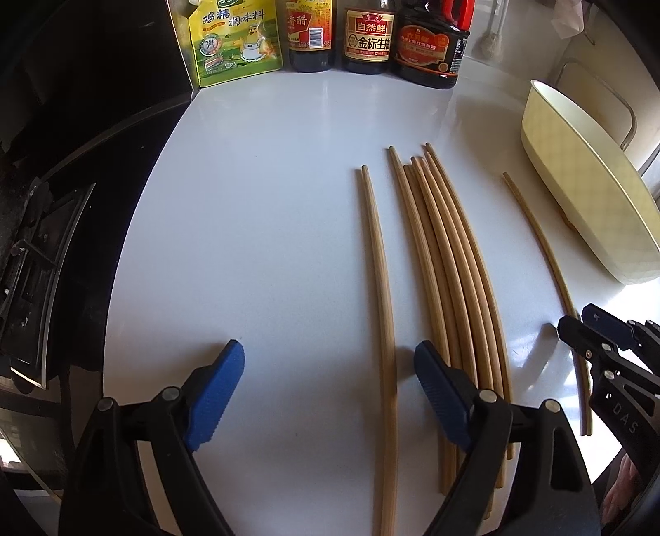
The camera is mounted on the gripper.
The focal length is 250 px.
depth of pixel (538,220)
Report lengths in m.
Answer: The depth is 0.160 metres.
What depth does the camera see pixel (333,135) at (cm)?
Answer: I'd estimate 19.2 centimetres.
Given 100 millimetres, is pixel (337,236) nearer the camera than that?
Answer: No.
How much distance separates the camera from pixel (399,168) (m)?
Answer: Roughly 0.170 metres from the viewpoint.
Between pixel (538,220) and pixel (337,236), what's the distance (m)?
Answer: It comes to 0.178 metres.
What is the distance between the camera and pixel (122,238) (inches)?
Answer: It's 5.9 inches away.
